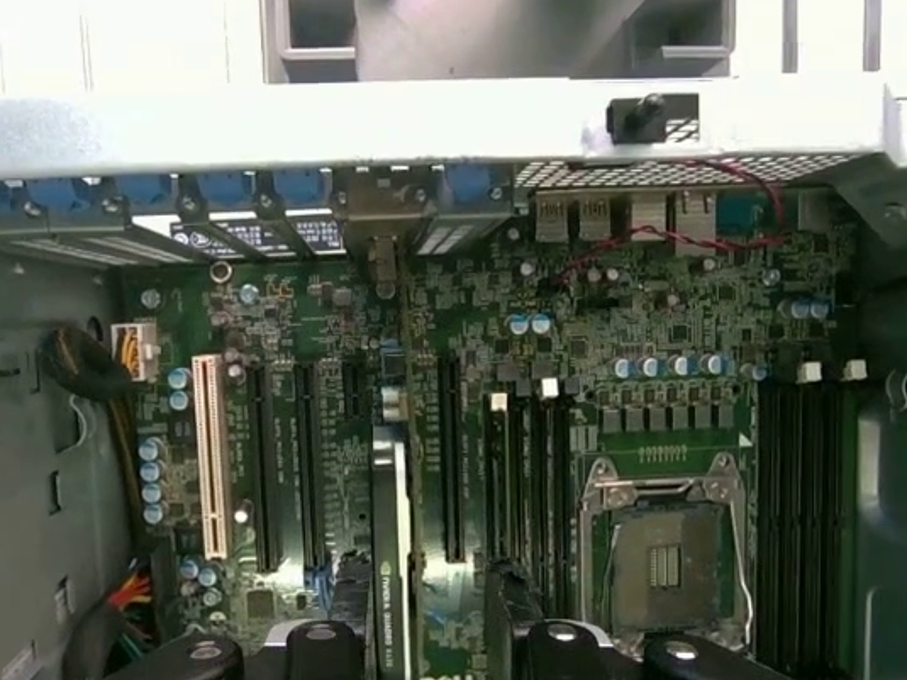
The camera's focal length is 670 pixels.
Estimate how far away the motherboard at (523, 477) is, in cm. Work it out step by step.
True span ~ 27.3 cm
Endpoints: (144, 511), (760, 456)
Span in pixels = sqrt((760 - 144)**2 + (511 - 456)**2) = 618 px
Distance = focal length * true span / span in pixels = 670 * 27.3 / 618 = 29.6 cm
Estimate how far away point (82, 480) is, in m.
0.250
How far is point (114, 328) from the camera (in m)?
0.262
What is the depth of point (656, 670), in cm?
9.6
